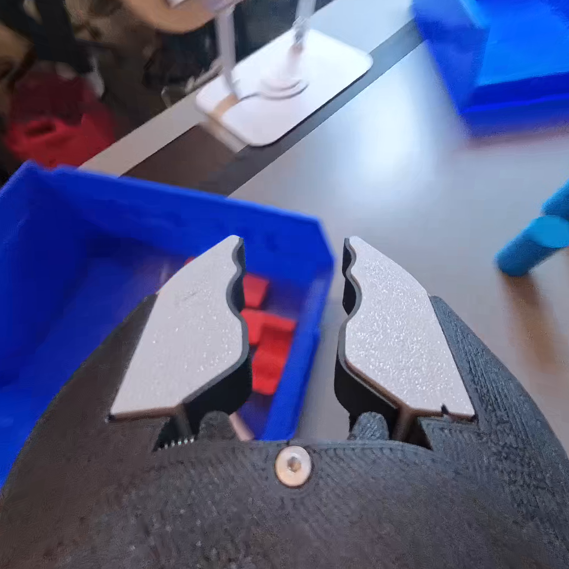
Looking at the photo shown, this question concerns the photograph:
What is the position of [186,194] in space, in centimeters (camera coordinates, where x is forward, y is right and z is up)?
(23.7, -7.7, 7.3)

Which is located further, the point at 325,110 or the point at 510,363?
the point at 325,110

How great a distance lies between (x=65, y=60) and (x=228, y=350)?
2172 mm

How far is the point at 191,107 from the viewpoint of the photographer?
1.411 feet

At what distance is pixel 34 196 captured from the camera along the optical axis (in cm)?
29.0

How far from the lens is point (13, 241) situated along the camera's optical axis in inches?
11.22

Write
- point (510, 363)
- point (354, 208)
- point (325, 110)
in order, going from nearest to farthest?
point (510, 363)
point (354, 208)
point (325, 110)

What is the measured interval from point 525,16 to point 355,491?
64.8 centimetres

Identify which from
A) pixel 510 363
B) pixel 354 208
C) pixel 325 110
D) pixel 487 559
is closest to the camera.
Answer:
pixel 487 559

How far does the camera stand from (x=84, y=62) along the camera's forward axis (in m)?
1.546

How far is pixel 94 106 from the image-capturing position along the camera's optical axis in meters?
1.365

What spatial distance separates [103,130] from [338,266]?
1541mm

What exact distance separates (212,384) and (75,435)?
0.085 ft

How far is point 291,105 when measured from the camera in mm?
395

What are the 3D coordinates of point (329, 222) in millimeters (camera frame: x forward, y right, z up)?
(326, 51, 70)

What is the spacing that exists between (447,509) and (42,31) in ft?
7.163

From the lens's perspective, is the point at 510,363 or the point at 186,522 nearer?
the point at 186,522

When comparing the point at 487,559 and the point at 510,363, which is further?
the point at 510,363

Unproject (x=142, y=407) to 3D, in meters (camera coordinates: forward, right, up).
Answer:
(0.066, -0.029, -0.025)

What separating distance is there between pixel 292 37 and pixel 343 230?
335 mm

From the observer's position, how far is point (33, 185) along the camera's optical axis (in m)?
0.285

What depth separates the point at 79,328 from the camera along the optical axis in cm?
32.4

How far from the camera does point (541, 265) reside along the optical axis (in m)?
0.274
